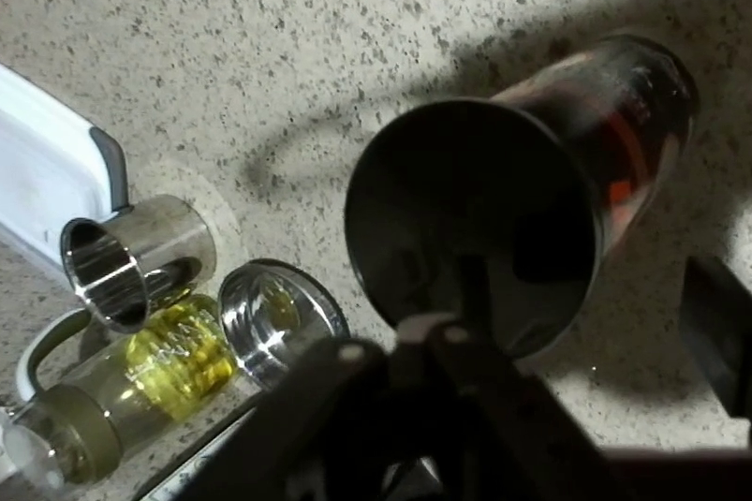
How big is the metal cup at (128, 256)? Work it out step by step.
True span ≈ 11.8 cm
Opposite edges: (77, 295), (192, 209)
Span in the image = √((192 - 77)² + (295 - 209)²) = 144 px
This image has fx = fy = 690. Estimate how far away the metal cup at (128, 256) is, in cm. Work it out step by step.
Distance = focal length · true span / span in the image = 690 · 11.8 / 144 = 56.5 cm
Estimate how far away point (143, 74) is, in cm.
57.0
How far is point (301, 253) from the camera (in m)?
0.563
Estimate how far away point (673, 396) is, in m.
0.441
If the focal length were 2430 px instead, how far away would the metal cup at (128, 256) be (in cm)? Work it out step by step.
Distance = focal length · true span / span in the image = 2430 · 11.8 / 144 = 199.1 cm
